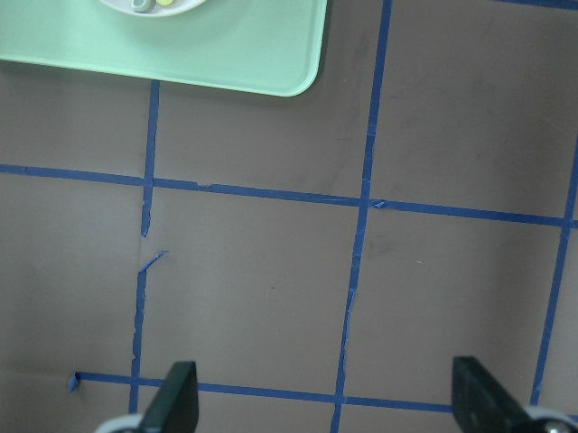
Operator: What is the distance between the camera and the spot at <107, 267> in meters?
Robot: 0.479
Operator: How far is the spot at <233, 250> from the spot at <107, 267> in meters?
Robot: 0.145
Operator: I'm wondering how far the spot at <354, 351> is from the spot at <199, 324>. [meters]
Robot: 0.185
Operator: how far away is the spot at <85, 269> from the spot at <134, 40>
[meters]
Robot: 0.261
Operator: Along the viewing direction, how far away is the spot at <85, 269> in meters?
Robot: 0.479
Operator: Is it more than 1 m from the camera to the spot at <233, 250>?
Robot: no
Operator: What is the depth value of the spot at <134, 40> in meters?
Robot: 0.451
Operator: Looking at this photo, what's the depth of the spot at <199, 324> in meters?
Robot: 0.488
